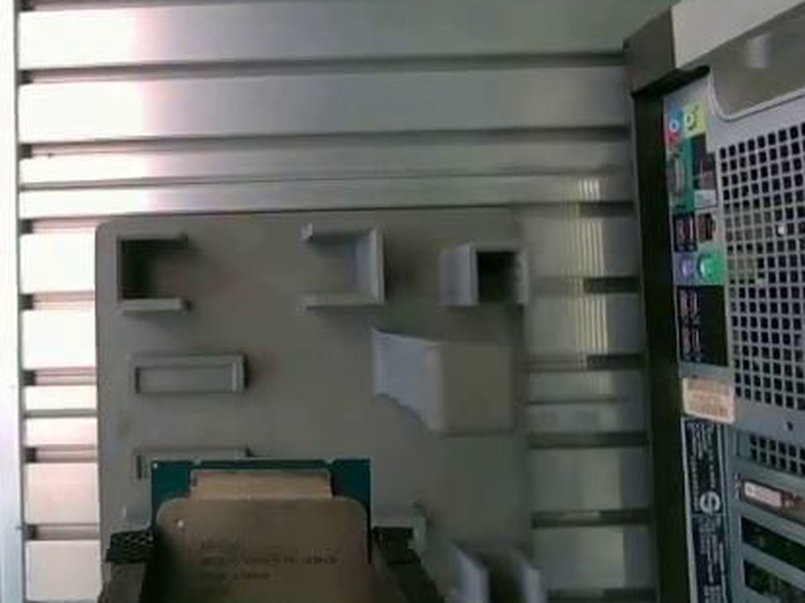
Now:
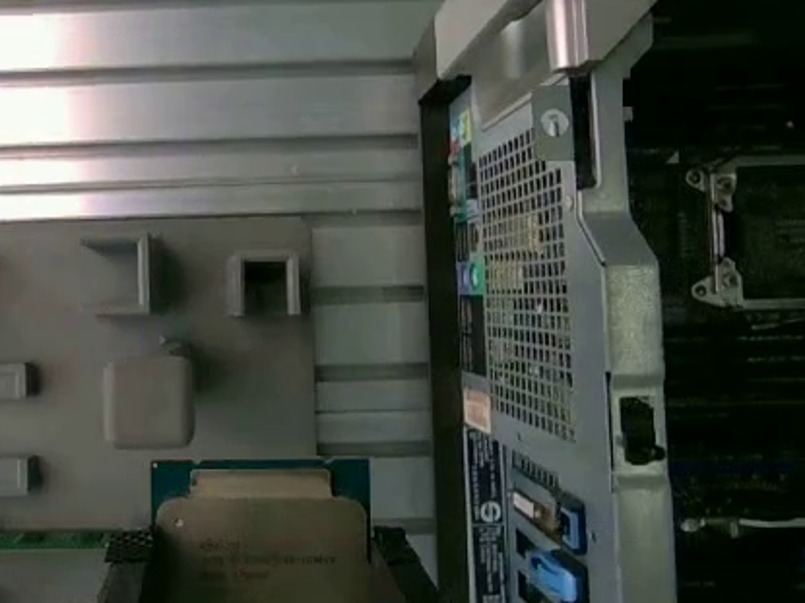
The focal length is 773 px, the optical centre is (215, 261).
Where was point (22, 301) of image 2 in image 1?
[231, 292]
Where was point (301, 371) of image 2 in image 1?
[509, 362]
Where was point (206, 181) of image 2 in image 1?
[412, 172]
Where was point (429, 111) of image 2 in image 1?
[642, 103]
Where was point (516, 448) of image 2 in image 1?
[780, 437]
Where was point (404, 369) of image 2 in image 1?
[612, 360]
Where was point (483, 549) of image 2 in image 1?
[703, 540]
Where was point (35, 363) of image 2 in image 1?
[246, 355]
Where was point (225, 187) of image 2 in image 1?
[432, 178]
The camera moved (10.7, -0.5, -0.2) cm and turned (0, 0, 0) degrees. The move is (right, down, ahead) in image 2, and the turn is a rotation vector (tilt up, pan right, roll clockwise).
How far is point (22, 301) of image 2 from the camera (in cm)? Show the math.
Match in image 1: (231, 292)
Lens distortion: small
Without the rotation = (231, 292) rotated by (0, 0, 0) degrees = (231, 292)
Disparity in x = 231 − 22 = 209 px
Pixels from centre = 231 − 215 = 16 px
Depth = (focal length × move right − pixels from centre × move ahead) ÷ disparity = (773 × 10.7 − 16 × (-0.2)) ÷ 209 = (8271.1 − (-3.2)) ÷ 209 = 8274.3 ÷ 209 = 39.6 cm
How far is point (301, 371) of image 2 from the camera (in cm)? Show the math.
Match in image 1: (509, 362)
Lens distortion: small
Without the rotation = (509, 362) rotated by (0, 0, 0) degrees = (509, 362)
Disparity in x = 509 − 301 = 208 px
Pixels from centre = 509 − 215 = 294 px
Depth = (focal length × move right − pixels from centre × move ahead) ÷ disparity = (773 × 10.7 − 294 × (-0.2)) ÷ 208 = (8271.1 − (-58.8)) ÷ 208 = 8329.9 ÷ 208 = 40.0 cm
